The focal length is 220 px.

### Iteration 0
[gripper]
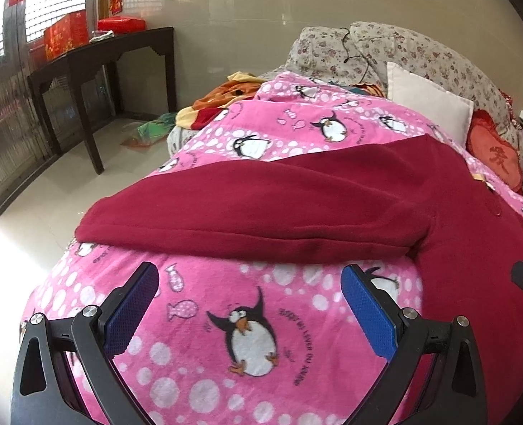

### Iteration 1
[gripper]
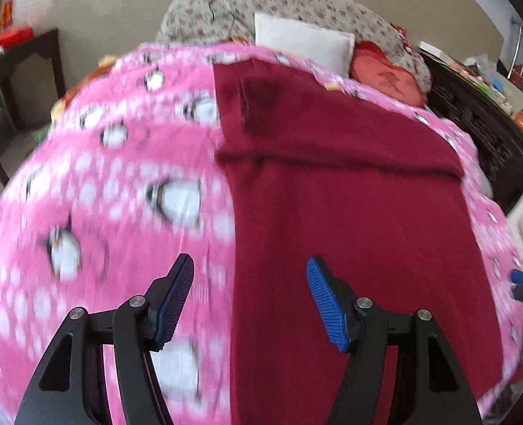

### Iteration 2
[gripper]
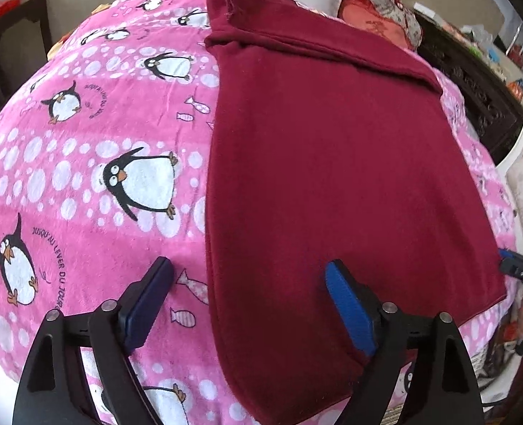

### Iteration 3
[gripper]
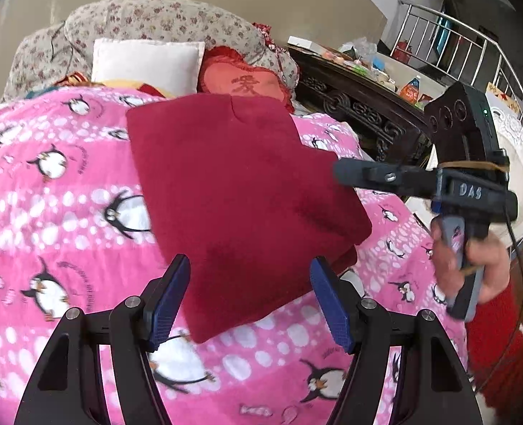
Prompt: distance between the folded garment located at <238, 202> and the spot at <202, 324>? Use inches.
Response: Around 3.6 inches.

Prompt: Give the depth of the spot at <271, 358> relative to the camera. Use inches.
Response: Around 5.9 inches.

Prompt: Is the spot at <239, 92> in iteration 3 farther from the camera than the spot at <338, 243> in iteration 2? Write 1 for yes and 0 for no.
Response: 1

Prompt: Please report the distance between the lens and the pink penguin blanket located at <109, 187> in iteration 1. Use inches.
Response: Around 6.4 inches.

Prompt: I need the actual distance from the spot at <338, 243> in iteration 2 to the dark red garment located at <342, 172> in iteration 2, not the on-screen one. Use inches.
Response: Around 2.2 inches.

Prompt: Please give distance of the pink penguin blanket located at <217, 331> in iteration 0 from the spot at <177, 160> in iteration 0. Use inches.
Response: Around 8.8 inches.

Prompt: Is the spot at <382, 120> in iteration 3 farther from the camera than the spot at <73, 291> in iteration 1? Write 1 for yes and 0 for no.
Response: 1

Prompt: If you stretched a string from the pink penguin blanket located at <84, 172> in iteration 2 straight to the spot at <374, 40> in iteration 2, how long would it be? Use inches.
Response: Around 16.9 inches.

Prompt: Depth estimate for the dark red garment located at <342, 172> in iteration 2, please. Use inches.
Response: Around 6.1 inches.

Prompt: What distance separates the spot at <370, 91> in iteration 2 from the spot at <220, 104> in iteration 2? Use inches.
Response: Around 7.5 inches.

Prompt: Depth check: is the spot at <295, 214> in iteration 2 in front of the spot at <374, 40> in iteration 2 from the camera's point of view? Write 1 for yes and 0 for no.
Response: 1

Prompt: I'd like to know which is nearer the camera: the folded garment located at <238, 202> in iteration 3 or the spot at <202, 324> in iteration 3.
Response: The spot at <202, 324> in iteration 3.

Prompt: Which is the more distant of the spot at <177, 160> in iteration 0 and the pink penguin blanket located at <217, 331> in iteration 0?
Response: The spot at <177, 160> in iteration 0.

